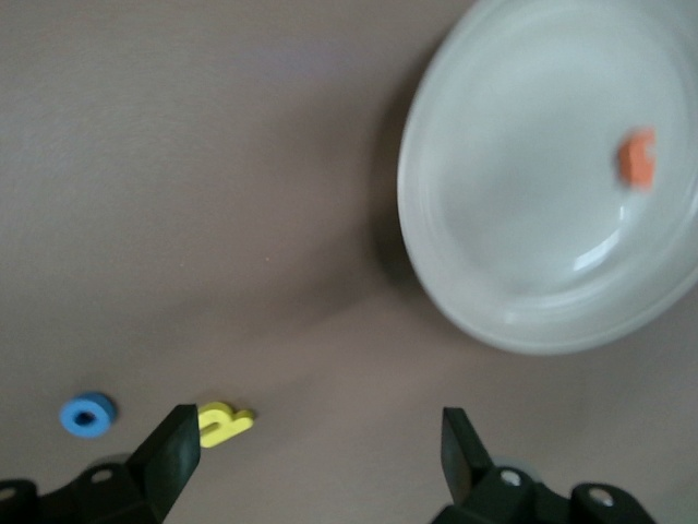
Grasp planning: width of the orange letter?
2.2 centimetres.

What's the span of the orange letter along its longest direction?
3.3 centimetres.

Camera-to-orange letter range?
22.7 centimetres.

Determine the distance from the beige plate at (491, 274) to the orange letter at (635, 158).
9.8 centimetres.

